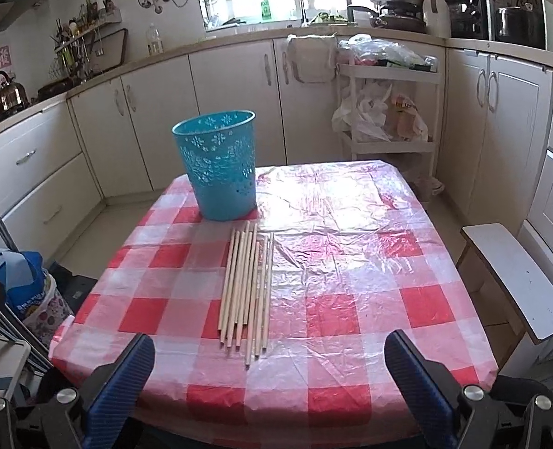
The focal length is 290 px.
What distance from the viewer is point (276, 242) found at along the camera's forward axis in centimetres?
40.6

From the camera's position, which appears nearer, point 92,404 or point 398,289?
point 92,404

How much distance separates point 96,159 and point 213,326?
1.54 metres

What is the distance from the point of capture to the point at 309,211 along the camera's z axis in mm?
467

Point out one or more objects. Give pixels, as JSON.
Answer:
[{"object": "white stool", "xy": [518, 275]}]

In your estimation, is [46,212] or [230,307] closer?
[230,307]

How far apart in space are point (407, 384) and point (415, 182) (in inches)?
45.75

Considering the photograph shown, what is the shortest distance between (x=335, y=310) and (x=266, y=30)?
1142 mm

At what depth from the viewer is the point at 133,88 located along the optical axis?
1.14 meters

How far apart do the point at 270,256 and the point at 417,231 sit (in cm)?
22.1

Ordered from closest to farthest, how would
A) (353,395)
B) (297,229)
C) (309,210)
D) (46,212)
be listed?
(353,395), (297,229), (309,210), (46,212)

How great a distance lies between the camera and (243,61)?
42.23 inches

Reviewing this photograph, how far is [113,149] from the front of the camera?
1.34 metres

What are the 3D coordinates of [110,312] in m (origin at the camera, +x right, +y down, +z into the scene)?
(-0.216, 0.108, 0.310)

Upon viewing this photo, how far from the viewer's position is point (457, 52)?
81.9 cm

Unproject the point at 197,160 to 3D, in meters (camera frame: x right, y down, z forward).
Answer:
(-0.115, -0.096, 0.401)

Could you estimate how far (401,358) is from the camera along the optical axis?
0.09 m

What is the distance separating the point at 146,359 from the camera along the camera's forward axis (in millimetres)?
98
